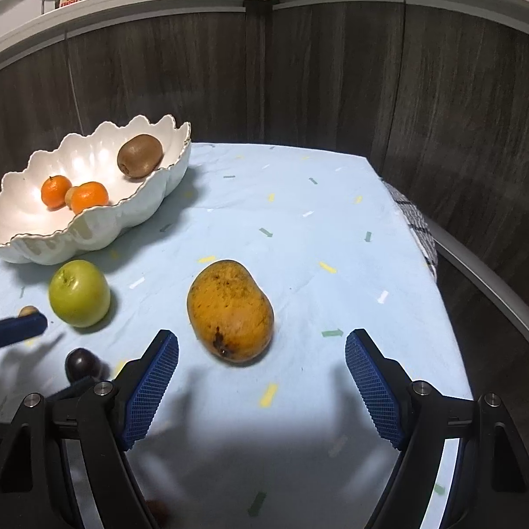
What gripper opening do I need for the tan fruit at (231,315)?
1.8in.

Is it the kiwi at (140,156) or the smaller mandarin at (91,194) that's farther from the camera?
The kiwi.

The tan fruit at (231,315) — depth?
5.5in.

